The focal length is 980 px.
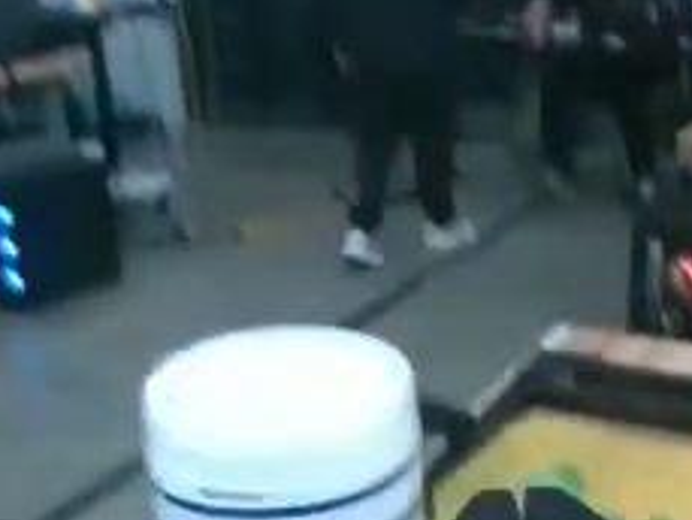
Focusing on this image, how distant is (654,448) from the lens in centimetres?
60.8

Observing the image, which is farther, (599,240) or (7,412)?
(599,240)

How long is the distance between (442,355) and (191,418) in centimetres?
273.3

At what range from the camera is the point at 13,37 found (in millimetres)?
3961

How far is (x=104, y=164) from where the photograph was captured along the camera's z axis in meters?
3.920

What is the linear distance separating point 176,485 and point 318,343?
0.085 m

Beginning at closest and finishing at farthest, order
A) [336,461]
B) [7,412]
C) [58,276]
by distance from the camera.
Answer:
[336,461]
[7,412]
[58,276]

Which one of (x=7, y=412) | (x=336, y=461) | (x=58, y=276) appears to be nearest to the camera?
(x=336, y=461)

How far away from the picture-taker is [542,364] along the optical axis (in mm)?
847

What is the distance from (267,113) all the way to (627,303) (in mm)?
2809

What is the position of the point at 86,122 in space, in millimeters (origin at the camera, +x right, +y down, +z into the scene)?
(-1056, -555, 4218)

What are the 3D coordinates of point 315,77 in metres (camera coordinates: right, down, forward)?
(-0.146, -0.972, 5.427)

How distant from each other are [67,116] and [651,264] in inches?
99.61

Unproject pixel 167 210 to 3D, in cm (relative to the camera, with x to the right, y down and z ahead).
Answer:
(-81.6, -22.1, 470.7)

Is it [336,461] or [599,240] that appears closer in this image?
[336,461]

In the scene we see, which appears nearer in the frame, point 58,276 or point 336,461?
point 336,461

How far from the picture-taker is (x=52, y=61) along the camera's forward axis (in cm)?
397.1

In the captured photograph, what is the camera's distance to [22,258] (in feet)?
12.122

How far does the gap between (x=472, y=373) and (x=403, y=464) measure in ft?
8.454

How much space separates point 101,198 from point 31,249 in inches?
13.51

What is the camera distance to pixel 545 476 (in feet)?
2.006

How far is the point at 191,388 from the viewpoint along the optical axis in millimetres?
370

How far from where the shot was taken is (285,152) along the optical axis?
18.065 feet
